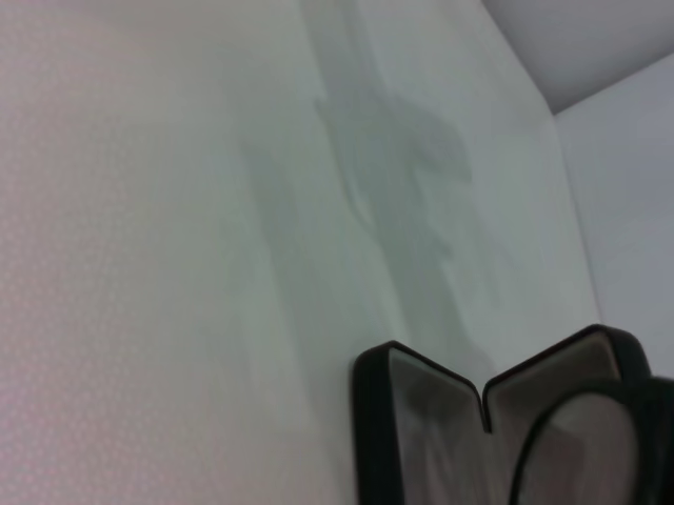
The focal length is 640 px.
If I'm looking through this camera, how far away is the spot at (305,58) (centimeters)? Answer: Its depth is about 26.8 centimeters.
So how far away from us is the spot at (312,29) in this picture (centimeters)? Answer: Depth: 28.2 centimeters.
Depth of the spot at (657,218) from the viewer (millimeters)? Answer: The spot at (657,218) sits about 510 millimeters away.
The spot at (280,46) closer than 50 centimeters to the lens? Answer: Yes.
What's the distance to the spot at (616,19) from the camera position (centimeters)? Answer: About 57.7 centimeters from the camera.
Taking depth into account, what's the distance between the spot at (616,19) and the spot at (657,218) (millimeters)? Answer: roughly 195 millimeters
